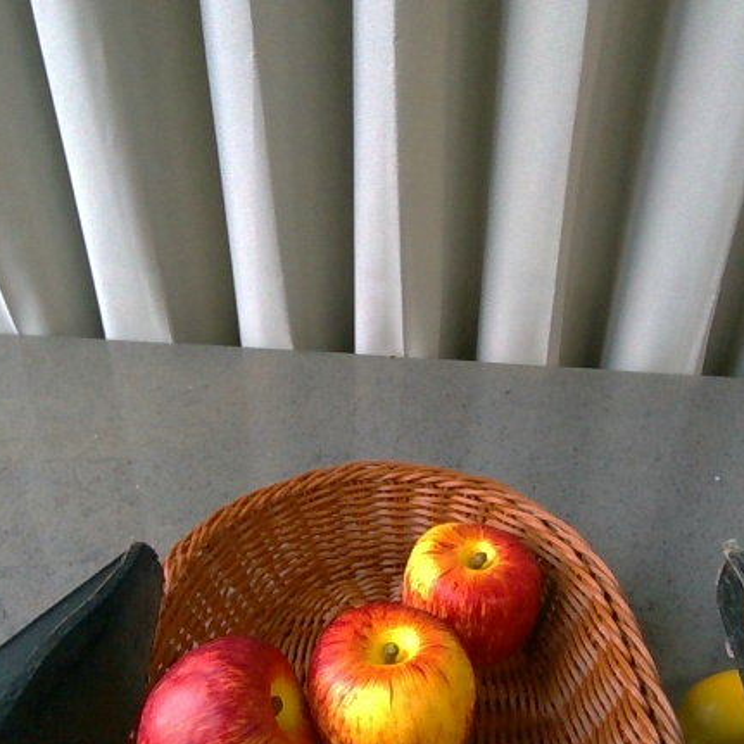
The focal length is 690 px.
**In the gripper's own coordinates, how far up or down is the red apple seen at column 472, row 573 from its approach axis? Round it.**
16 cm down

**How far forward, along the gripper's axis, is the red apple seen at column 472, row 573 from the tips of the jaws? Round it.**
about 18 cm

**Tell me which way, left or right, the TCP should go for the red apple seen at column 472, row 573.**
right

